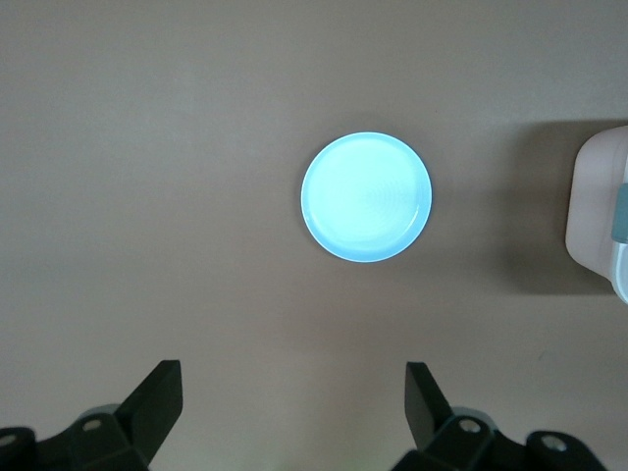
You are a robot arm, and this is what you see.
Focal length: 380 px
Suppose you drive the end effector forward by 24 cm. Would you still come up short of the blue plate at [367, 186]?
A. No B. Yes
B

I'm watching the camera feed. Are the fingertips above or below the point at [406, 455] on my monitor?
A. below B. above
B

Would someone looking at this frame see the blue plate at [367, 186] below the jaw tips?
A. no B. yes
A

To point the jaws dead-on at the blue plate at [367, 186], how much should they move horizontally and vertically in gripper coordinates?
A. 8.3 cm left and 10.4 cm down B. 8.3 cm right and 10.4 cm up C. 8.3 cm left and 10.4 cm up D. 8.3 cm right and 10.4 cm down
B

